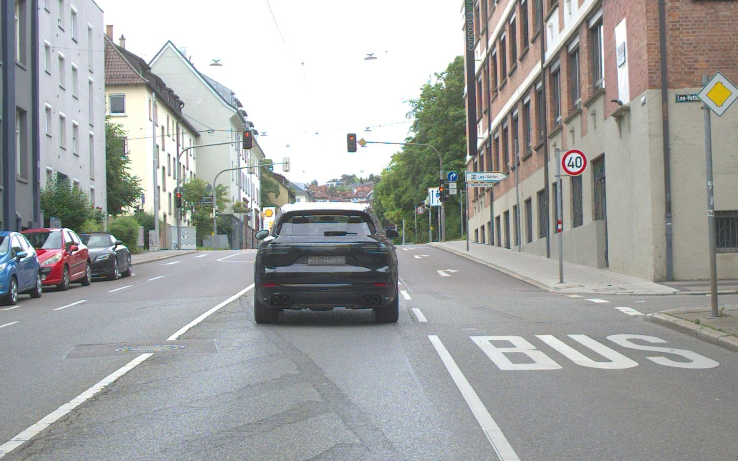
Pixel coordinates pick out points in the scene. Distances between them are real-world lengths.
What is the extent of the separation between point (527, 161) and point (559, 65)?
1006 centimetres

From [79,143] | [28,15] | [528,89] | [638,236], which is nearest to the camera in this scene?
[638,236]

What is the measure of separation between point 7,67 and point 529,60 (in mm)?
20503

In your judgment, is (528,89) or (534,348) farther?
(528,89)

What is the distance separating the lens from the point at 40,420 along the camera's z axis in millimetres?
11205

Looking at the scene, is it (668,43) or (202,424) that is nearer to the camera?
(202,424)

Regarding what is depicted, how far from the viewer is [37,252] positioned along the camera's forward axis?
3018 centimetres

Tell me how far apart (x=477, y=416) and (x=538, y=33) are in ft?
149

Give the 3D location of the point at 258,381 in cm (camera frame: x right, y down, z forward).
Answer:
(-101, 137, 1366)

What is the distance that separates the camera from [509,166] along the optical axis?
60.6 meters

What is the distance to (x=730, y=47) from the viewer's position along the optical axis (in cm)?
3155

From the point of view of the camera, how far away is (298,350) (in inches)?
651

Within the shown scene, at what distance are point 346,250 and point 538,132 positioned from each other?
36.7 m

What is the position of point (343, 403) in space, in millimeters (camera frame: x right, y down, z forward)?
(-207, 1369, 11978)

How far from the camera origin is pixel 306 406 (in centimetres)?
1183

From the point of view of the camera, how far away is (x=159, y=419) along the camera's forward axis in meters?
11.1

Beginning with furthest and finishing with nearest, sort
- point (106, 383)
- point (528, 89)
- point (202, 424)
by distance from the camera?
point (528, 89), point (106, 383), point (202, 424)

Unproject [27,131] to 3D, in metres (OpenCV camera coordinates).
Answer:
(-10.70, -3.09, 47.08)

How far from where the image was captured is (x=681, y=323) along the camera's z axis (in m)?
19.0

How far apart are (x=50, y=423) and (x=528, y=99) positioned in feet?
156

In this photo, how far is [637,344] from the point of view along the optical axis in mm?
16992

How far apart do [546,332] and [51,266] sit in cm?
1612

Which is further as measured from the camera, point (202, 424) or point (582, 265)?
point (582, 265)
